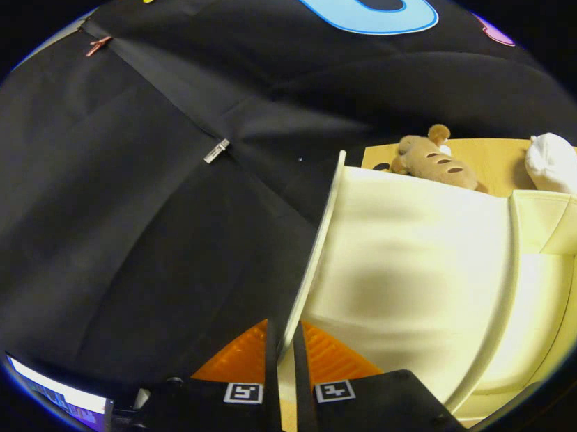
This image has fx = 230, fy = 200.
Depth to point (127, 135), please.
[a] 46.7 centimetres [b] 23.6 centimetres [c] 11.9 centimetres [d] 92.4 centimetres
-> [a] 46.7 centimetres
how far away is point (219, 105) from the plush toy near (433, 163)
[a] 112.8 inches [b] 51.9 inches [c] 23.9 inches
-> [c] 23.9 inches
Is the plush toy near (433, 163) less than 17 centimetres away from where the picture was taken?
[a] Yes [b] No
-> [b] No
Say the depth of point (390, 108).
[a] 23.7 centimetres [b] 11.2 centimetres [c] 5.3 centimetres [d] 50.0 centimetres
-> [d] 50.0 centimetres
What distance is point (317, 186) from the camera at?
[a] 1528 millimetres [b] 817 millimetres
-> [b] 817 millimetres
